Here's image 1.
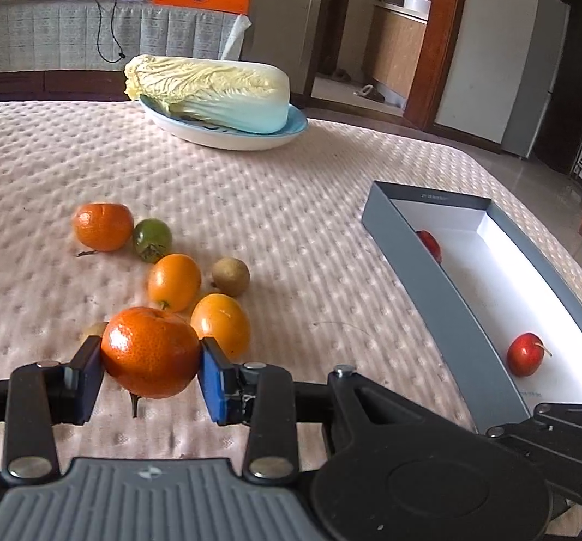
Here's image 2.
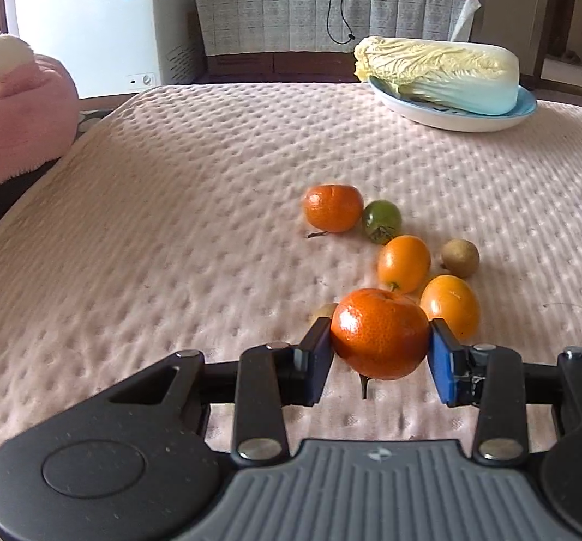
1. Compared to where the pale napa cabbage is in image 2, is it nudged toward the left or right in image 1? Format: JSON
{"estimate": "left"}
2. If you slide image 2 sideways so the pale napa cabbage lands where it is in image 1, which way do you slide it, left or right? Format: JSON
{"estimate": "left"}
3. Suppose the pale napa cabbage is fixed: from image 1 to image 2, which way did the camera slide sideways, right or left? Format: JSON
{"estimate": "left"}
